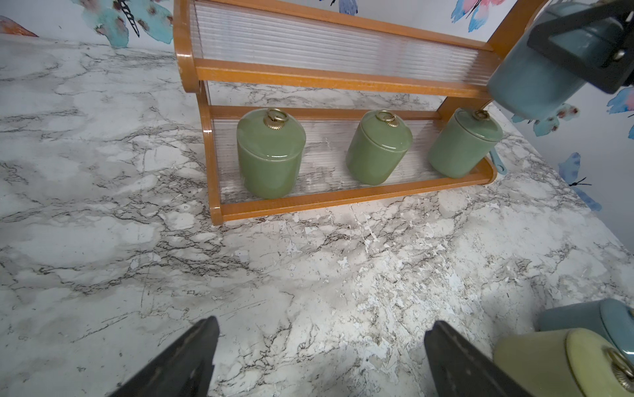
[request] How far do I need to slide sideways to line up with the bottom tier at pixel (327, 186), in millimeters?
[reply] Right 11 mm
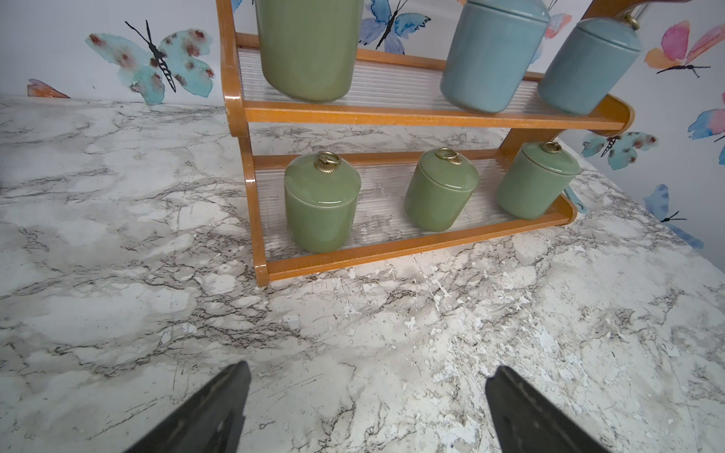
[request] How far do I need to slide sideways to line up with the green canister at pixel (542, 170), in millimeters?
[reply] Right 237 mm
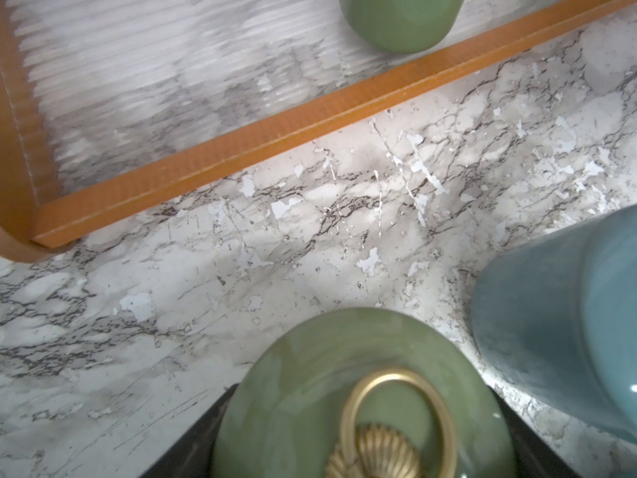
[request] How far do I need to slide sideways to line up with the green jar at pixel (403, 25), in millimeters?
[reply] Right 26 mm
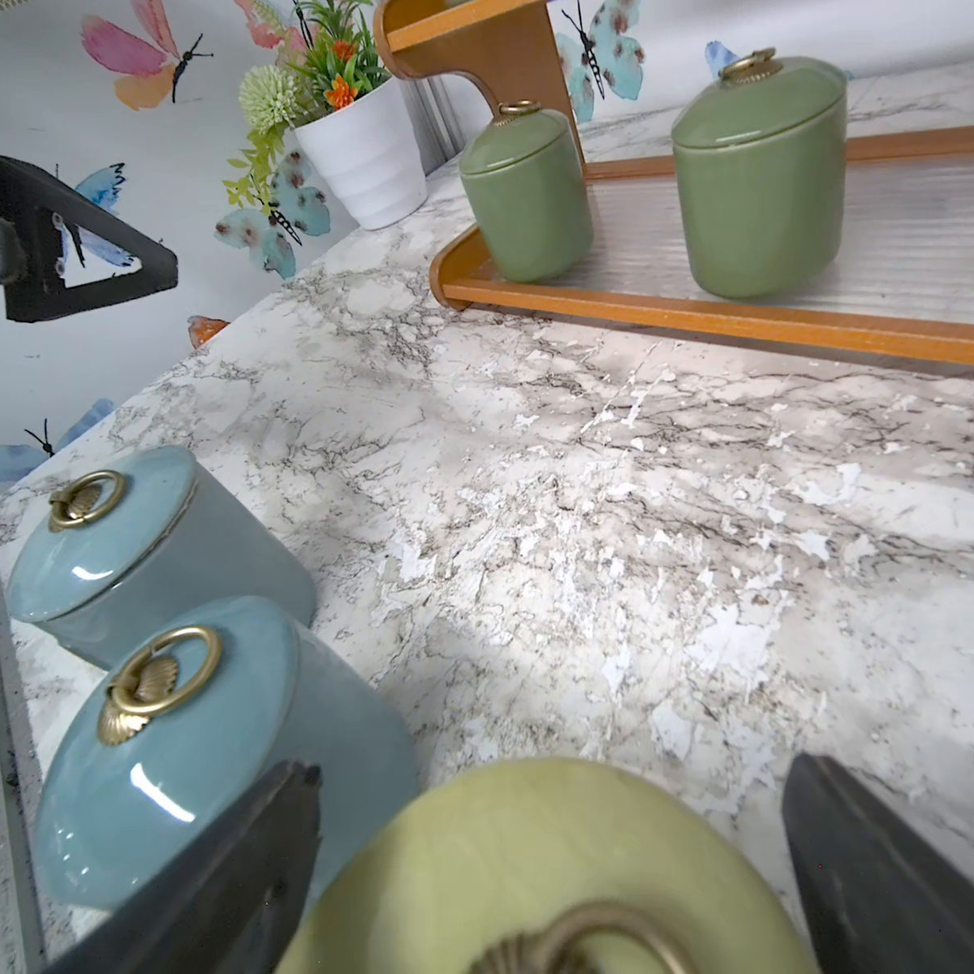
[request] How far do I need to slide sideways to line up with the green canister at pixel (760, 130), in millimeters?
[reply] Right 83 mm
